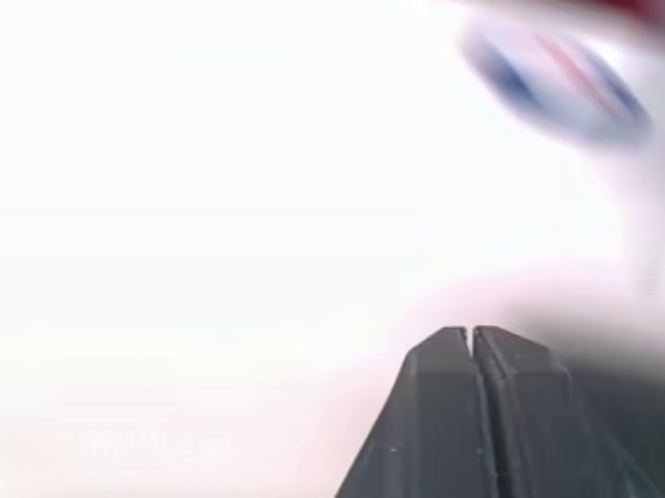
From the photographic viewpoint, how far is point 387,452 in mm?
67

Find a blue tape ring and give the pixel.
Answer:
(556,62)

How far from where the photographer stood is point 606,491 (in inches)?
2.37

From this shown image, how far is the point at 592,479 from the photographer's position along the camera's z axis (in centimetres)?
6.1

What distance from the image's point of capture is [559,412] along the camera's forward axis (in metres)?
0.07
